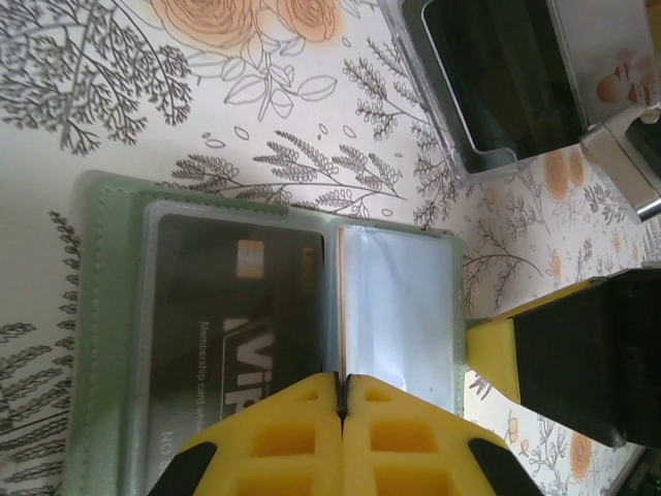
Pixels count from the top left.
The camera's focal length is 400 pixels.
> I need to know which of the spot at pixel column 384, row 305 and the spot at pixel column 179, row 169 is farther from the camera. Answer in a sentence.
It would be the spot at pixel column 384, row 305.
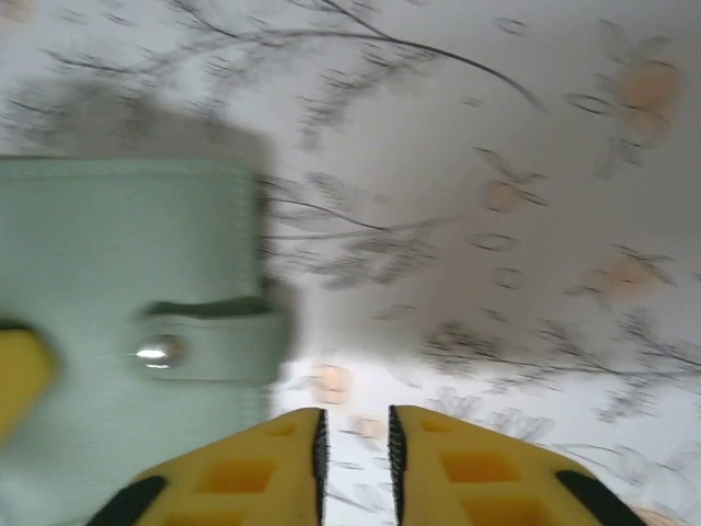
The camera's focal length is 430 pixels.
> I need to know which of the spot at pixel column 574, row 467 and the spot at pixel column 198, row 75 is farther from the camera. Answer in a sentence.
It would be the spot at pixel column 198, row 75.
